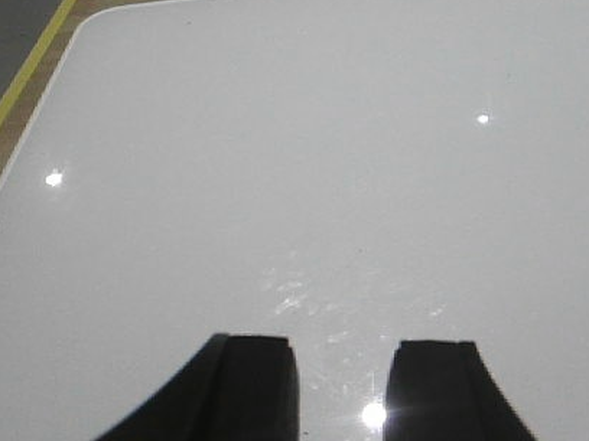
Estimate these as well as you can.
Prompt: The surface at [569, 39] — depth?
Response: The camera is 66.4 cm from the surface at [569, 39].

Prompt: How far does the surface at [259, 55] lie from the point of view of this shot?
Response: Looks like 74.8 cm.

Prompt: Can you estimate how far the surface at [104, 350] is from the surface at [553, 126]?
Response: Approximately 39.3 cm.

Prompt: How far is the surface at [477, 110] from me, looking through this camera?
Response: 61.4 cm from the camera.

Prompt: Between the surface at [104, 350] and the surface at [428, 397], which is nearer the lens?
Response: The nearer one is the surface at [428, 397].

